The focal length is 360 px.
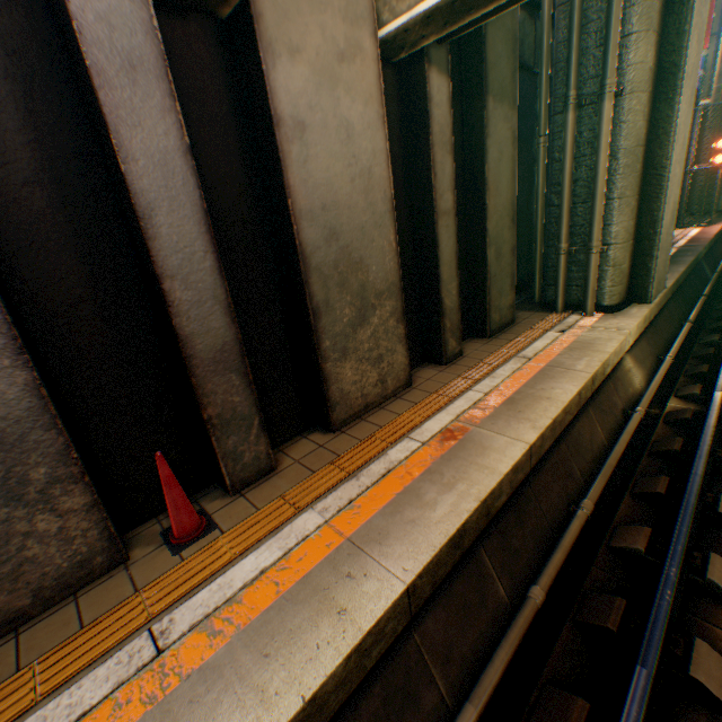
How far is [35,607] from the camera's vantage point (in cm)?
263

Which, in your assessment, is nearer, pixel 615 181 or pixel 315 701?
pixel 315 701

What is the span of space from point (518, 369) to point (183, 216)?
185 inches

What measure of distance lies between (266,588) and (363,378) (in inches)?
101

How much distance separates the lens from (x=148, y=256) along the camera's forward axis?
2.82 m

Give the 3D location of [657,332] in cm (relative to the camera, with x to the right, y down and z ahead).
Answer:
(636, -62, 776)

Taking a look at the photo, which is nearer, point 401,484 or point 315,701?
point 315,701

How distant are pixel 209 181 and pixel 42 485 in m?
2.77

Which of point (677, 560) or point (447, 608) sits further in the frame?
point (677, 560)

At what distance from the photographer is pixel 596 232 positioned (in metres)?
6.62

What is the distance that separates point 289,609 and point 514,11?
27.1 ft

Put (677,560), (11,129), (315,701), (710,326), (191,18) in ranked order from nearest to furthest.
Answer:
1. (315,701)
2. (11,129)
3. (191,18)
4. (677,560)
5. (710,326)

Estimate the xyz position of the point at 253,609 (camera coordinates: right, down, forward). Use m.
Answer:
(-0.74, 1.71, 2.48)

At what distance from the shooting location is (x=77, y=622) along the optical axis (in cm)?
256

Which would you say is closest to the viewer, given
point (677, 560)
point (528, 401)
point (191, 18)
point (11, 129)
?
point (11, 129)

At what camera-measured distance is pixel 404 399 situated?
196 inches

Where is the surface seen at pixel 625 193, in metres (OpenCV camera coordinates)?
(4.75, -3.01, 6.48)

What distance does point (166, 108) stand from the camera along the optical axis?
2.67 metres

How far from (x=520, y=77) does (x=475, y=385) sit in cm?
704

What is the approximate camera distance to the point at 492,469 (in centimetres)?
345

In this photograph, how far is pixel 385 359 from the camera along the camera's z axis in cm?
486

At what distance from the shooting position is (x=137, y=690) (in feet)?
6.93

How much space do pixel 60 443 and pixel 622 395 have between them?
720 centimetres
